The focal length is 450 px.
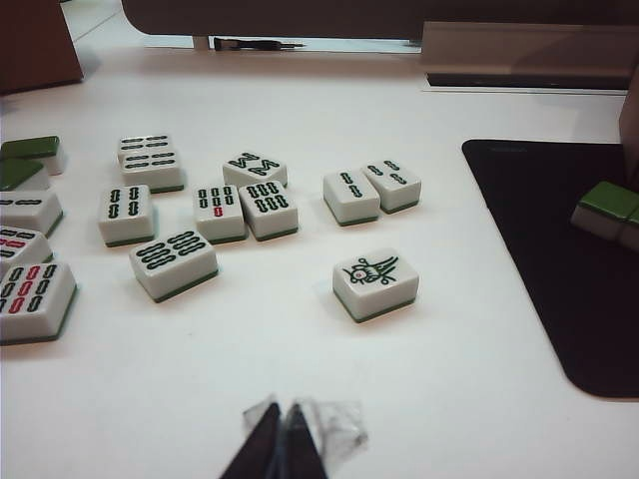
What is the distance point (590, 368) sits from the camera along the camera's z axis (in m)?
0.245

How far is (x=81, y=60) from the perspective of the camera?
644mm

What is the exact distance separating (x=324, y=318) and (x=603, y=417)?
0.151 m

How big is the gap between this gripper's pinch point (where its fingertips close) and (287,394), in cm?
14.2

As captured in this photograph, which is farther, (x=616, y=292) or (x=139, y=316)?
(x=616, y=292)

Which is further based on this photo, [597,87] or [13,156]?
[597,87]

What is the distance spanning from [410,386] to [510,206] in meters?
0.196

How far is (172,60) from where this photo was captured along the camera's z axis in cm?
64.9

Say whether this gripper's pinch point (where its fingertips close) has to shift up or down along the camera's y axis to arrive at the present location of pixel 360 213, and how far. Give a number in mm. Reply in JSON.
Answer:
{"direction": "up", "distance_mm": 59}

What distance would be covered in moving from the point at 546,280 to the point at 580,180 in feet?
0.489

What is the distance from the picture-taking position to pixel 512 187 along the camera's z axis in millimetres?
387

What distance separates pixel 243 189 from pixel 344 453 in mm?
204

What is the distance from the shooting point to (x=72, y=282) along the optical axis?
27.9cm

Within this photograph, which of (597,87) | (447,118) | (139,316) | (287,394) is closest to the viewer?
(287,394)

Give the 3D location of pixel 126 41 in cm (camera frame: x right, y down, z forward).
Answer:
(-31.8, -31.5, 71.9)

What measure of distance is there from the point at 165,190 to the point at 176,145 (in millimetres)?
86

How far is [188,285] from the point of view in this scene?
290mm

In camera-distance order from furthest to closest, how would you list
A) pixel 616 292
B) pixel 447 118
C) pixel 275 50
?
1. pixel 275 50
2. pixel 447 118
3. pixel 616 292

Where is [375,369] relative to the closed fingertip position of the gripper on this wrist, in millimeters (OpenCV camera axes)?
(35, 31, 148)

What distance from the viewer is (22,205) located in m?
0.321

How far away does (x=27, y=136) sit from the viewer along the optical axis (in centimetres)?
45.3

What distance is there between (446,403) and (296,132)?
0.326 metres

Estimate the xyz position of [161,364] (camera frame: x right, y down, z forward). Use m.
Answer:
(-0.089, 0.066, 0.244)

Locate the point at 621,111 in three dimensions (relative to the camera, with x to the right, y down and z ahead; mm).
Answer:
(324, -143, 502)

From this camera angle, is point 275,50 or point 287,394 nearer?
point 287,394

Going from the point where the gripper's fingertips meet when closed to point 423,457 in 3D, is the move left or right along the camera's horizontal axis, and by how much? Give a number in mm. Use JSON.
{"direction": "right", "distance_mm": 53}

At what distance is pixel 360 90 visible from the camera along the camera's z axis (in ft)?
1.860
